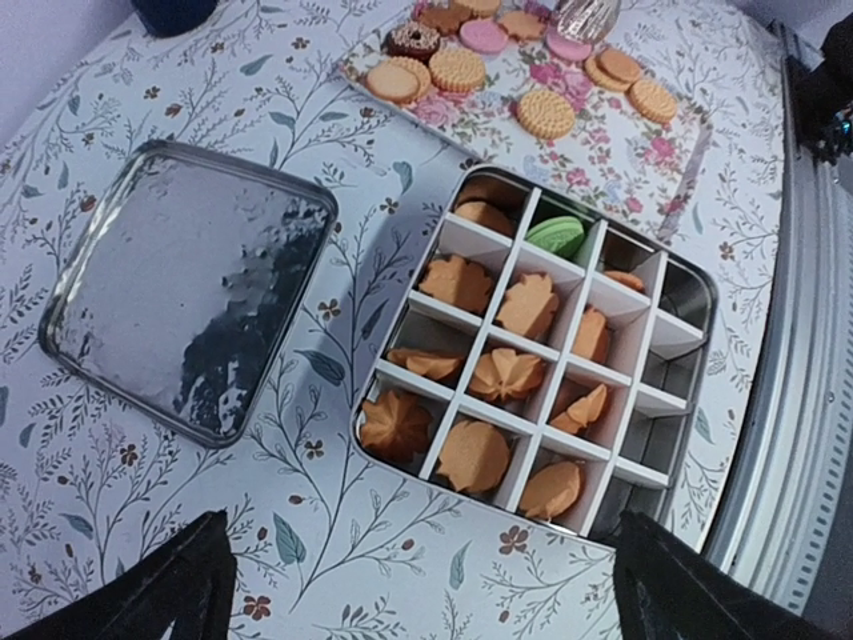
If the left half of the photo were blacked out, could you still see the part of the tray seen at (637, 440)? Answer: Yes
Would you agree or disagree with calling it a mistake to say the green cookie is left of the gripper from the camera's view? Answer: Agree
